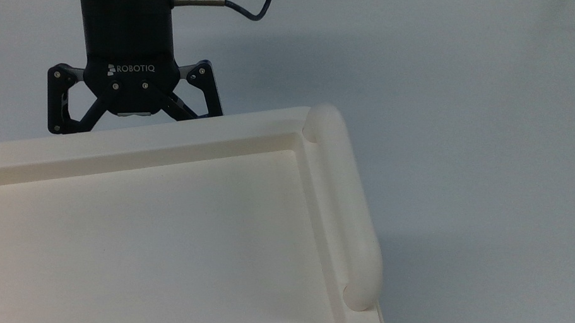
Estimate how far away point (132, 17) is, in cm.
44.3
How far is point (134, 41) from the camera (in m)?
0.449
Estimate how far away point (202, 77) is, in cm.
48.4
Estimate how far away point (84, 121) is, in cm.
49.6
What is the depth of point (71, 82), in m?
0.491
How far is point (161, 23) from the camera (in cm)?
45.8
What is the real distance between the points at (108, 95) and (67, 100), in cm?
4.6
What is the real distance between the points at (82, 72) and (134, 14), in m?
0.079
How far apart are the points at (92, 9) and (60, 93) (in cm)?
8.1
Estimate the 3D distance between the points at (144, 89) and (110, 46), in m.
0.047
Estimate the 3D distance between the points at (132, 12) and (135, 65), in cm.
5.1
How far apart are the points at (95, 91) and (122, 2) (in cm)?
8.6
